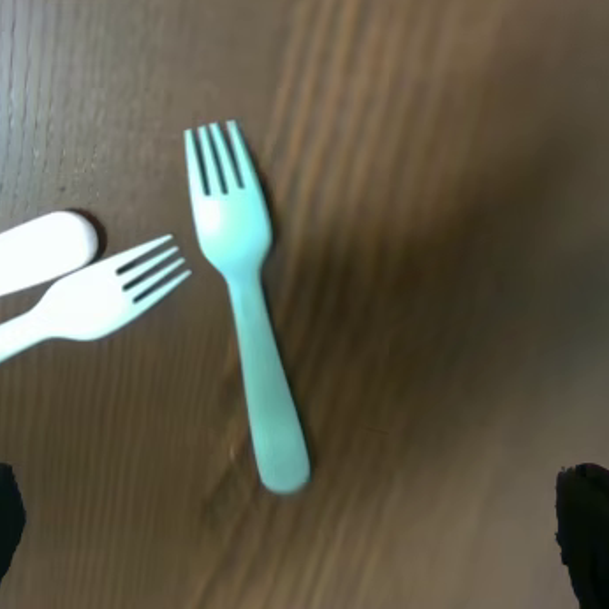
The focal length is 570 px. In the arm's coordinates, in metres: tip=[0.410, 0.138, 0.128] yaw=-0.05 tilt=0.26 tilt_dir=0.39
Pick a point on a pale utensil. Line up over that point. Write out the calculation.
Pale utensil: pixel (227, 198)
Spot straight below the gripper: (195, 261)
Gap right in the image ≈ 0.012 m
Gap up in the image ≈ 0.026 m
Image right, in the arm's axes = (cos(yaw), sin(yaw)) = (cos(-0.05), sin(-0.05)) = (0.999, -0.050)
Image up, in the arm's axes = (-sin(yaw), cos(yaw)) = (0.050, 0.999)
Move = gap right × image right + gap up × image up = 0.012 × (0.999, -0.050) + 0.026 × (0.050, 0.999) = (0.013, 0.025) m
Target = tip + move = (0.410, 0.138) + (0.013, 0.025) = (0.423, 0.163) m
Length of the move = √(0.013² + 0.025²) = 0.028 m
Lined up already (within 0.02 m)? 0.028 ≥ 0.02, so no
